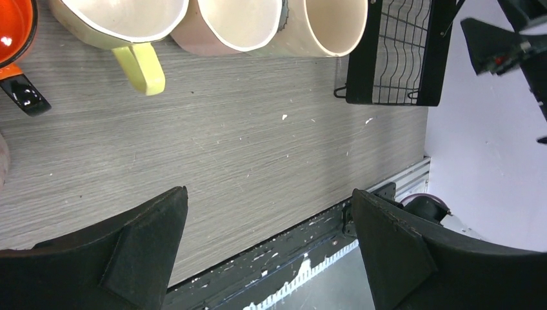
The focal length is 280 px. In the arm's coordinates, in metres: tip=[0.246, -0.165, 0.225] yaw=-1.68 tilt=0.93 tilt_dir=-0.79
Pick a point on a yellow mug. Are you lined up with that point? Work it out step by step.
Yellow mug: at (119, 26)
Where the gripper would land if it went straight down: (148, 144)
Gap right in the picture ~ -0.044 m
Gap up in the picture ~ 0.095 m
Picture right, in the arm's axes = (cos(yaw), sin(yaw)) = (cos(-1.68), sin(-1.68)) = (-0.109, -0.994)
Picture up, in the arm's axes = (-sin(yaw), cos(yaw)) = (0.994, -0.109)
Move = gap right * picture right + gap up * picture up = -0.044 * (-0.109, -0.994) + 0.095 * (0.994, -0.109) = (0.099, 0.033) m
New position = tip + move = (0.246, -0.165) + (0.099, 0.033) = (0.345, -0.132) m
Distance to move = sqrt(0.099**2 + 0.033**2) = 0.104 m
Lined up (within 0.02 m)? 0.104 >= 0.02, so no
